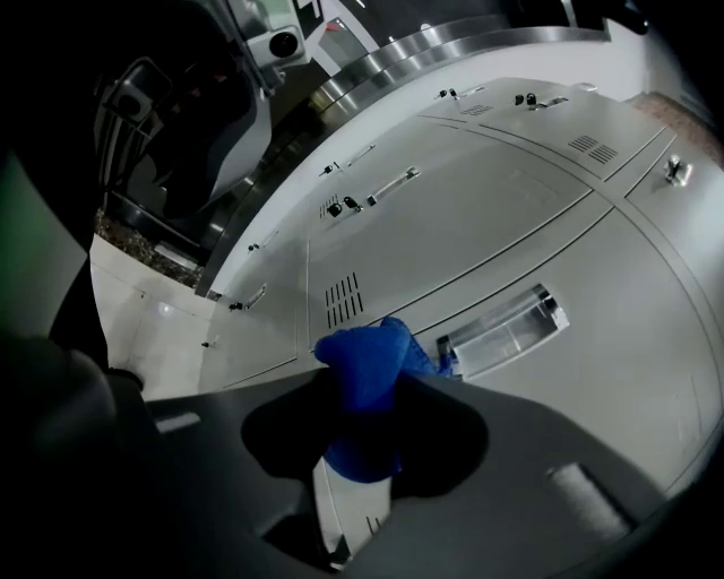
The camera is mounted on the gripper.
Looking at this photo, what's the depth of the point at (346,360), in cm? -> 8.4cm
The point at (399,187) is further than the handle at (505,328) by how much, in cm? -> 15.8cm
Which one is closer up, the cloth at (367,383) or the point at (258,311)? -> the cloth at (367,383)
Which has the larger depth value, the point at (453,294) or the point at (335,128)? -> the point at (335,128)
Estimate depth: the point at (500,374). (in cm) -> 10.0cm
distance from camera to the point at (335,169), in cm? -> 48.9cm
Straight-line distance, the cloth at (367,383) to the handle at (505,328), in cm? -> 11.7cm
